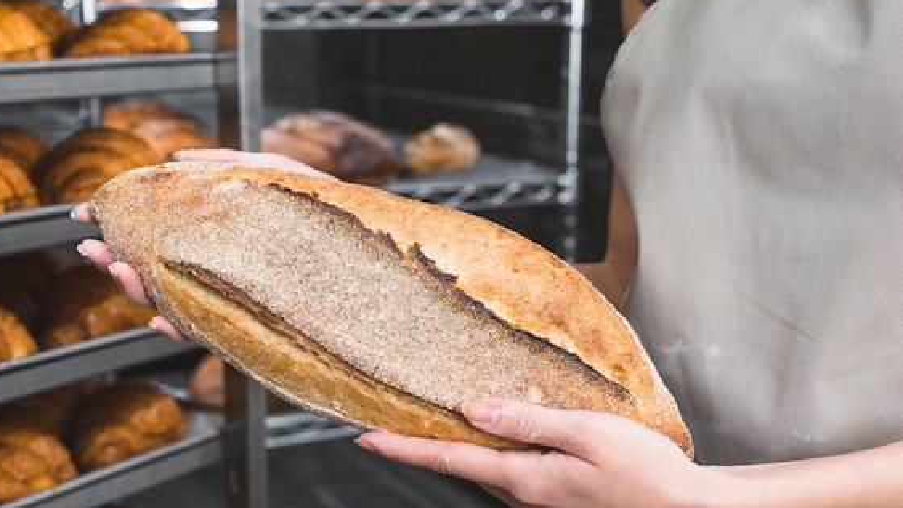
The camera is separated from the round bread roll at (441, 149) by 197.7 centimeters.
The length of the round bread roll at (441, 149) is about 8.4 centimeters.
